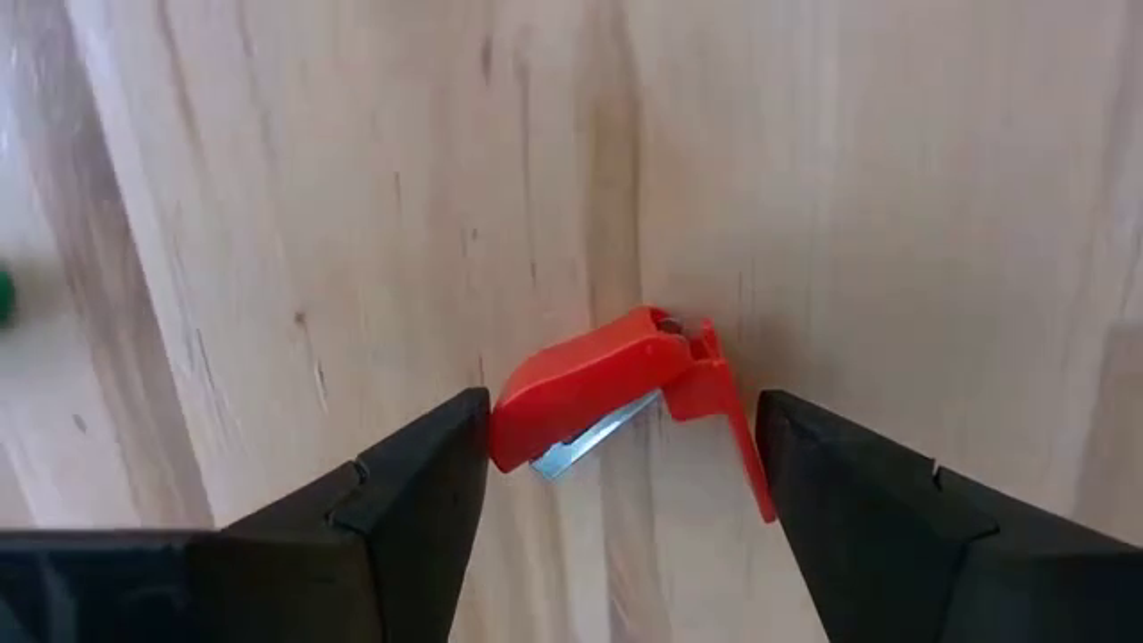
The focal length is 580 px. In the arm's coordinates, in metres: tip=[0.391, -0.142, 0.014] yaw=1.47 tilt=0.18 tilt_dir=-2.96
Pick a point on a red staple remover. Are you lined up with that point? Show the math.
Red staple remover: pixel (615, 388)
Spot straight below the gripper: (627, 418)
Offset right in the picture: about -0.002 m
Offset up in the picture: about 0.011 m
Picture right, in the arm's axes = (cos(yaw), sin(yaw)) = (cos(1.47), sin(1.47)) = (0.101, 0.995)
Picture up, in the arm's axes = (-sin(yaw), cos(yaw)) = (-0.995, 0.101)
Move = offset right * picture right + offset up * picture up = -0.002 * (0.101, 0.995) + 0.011 * (-0.995, 0.101) = (-0.011, -0.001) m
Target = tip + move = (0.391, -0.142) + (-0.011, -0.001) = (0.380, -0.143) m
Length of the move = sqrt((-0.011)^2 + (-0.001)^2) = 0.011 m
Lined up (within 0.02 m)? 0.011 < 0.02, so yes
